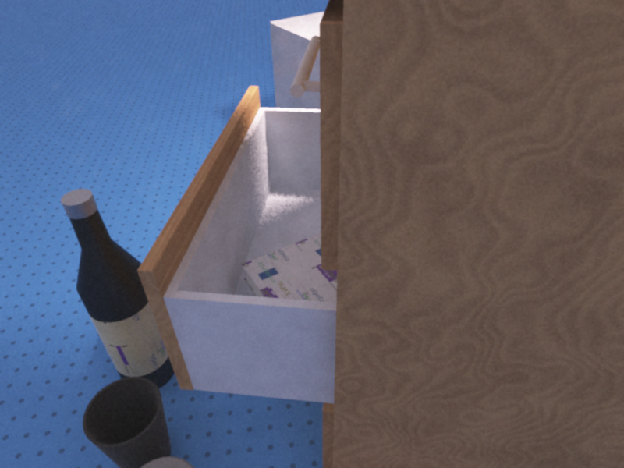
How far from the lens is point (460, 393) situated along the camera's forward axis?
13.65 inches

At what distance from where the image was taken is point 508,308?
28.3cm

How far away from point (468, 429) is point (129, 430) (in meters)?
0.402

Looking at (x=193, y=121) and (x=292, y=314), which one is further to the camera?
(x=193, y=121)

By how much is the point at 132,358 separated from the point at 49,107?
3.800 ft

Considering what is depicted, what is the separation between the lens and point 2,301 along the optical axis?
75.3 centimetres

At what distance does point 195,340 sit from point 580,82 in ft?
1.042

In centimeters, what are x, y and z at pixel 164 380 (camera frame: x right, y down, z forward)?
(-20.5, 20.3, 61.8)

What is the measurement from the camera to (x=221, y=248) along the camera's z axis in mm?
453

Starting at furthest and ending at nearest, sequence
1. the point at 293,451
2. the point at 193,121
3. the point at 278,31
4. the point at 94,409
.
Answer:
the point at 193,121
the point at 278,31
the point at 293,451
the point at 94,409

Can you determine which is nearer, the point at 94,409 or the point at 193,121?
the point at 94,409

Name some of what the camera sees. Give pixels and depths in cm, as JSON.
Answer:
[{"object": "cup", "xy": [126, 420], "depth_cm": 53.8}, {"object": "bottle", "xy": [115, 296], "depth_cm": 49.9}]

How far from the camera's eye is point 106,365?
2.133ft

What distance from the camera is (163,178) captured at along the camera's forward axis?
3.448ft

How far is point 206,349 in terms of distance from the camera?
1.234 feet

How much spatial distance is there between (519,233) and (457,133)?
0.073 metres

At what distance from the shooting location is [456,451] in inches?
15.88

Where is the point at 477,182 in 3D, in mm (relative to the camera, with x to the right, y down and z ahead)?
(85, -26, 229)
